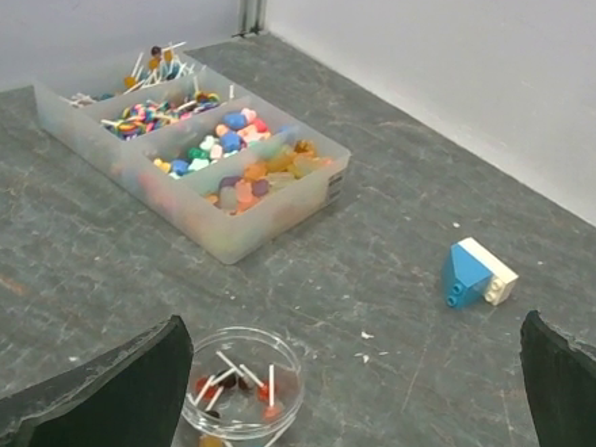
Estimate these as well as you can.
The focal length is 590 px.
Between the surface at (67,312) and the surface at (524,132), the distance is 56.1 cm.
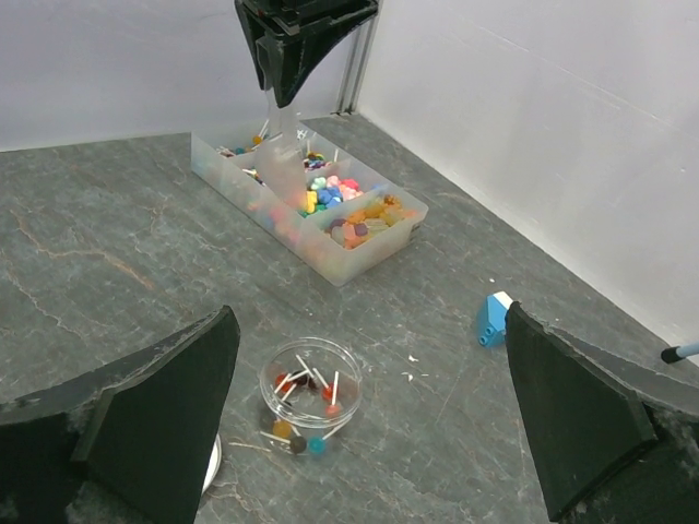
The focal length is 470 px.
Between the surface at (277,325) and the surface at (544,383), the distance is 39.7 cm.
